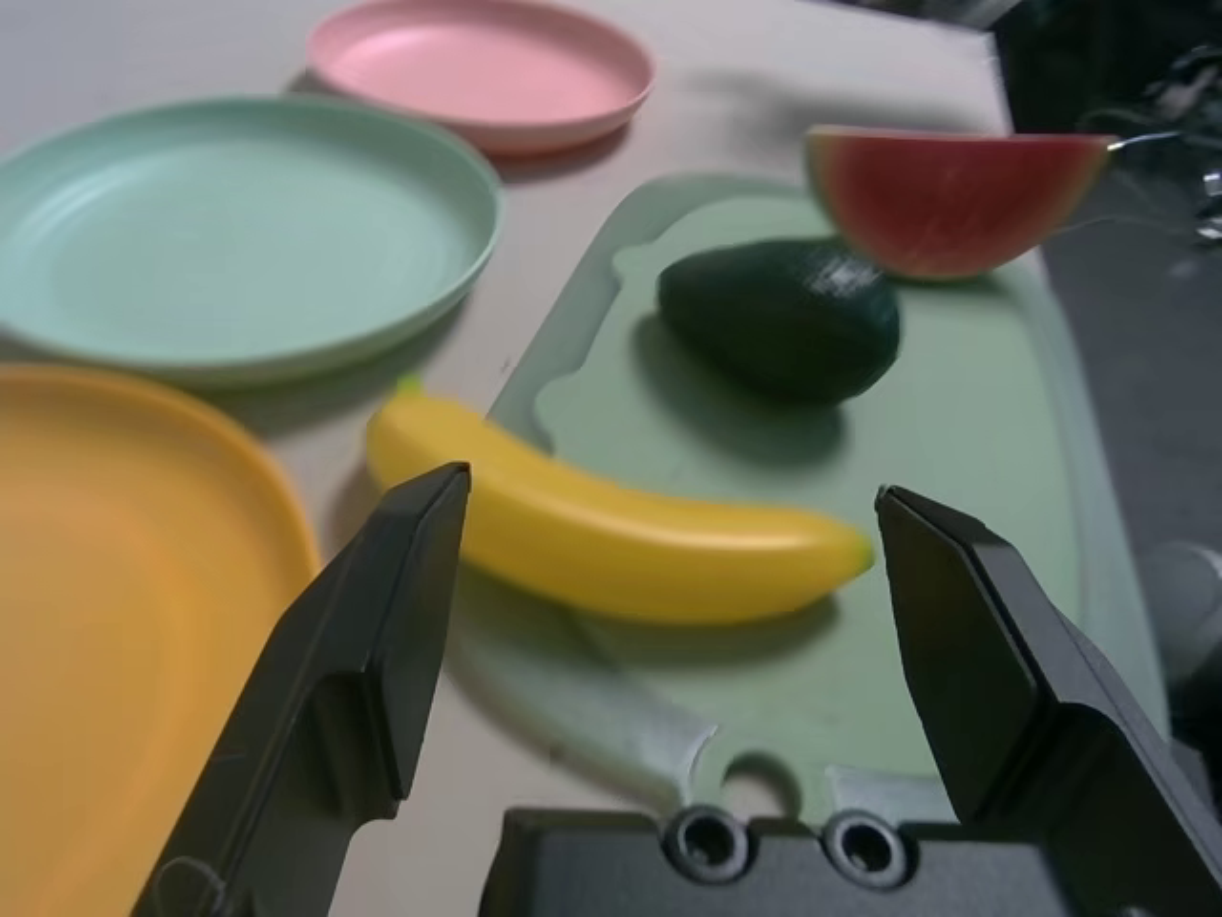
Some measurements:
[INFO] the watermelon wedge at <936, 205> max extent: 4.5 inches
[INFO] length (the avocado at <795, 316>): 3.2 inches
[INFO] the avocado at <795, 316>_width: 2.0 inches
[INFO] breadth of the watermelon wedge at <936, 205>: 2.4 inches
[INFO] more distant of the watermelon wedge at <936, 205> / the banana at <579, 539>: The watermelon wedge
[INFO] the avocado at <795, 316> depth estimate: 9.4 inches
